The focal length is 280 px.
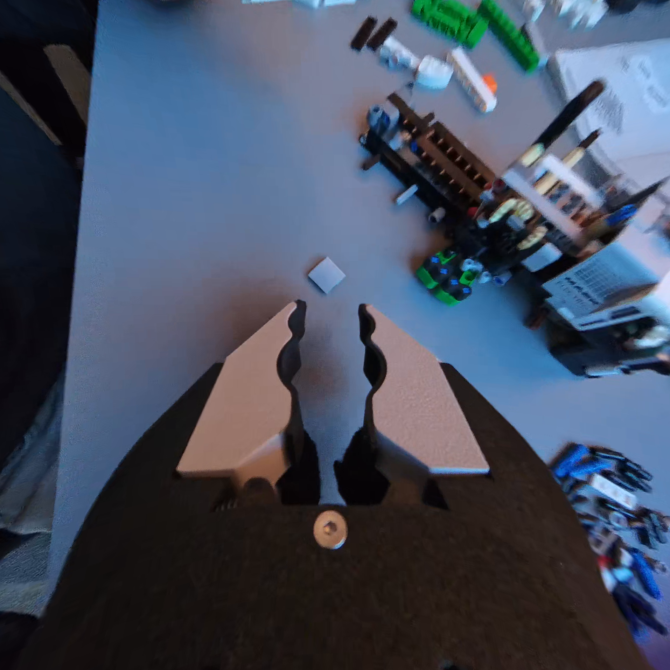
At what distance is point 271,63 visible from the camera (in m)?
0.204

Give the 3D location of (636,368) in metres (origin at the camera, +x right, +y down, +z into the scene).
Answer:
(0.138, 0.016, 0.129)

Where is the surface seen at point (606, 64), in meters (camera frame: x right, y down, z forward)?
(0.210, -0.208, 0.218)

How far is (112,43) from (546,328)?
0.350 m

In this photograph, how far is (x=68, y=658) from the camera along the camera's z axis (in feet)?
0.122

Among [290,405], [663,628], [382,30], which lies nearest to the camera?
[290,405]

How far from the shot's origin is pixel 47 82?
31.2cm

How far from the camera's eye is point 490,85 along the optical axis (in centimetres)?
20.5

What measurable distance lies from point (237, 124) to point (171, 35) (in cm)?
8.8

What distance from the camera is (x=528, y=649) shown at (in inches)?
1.48

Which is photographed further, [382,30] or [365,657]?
[382,30]

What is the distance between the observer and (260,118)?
194mm

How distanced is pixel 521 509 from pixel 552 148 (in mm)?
259

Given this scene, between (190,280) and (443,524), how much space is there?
172 mm

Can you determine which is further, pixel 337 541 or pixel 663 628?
pixel 663 628

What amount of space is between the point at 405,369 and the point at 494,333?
0.375ft

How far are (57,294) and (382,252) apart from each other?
0.268 m

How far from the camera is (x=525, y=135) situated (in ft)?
0.680

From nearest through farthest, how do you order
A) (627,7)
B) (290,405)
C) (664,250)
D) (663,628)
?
(290,405) < (664,250) < (663,628) < (627,7)

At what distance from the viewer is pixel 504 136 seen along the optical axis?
0.206 m

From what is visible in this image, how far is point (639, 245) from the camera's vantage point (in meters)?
0.118

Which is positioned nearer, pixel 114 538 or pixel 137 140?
pixel 114 538

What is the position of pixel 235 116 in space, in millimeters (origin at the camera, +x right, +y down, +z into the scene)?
(-68, -149, 193)
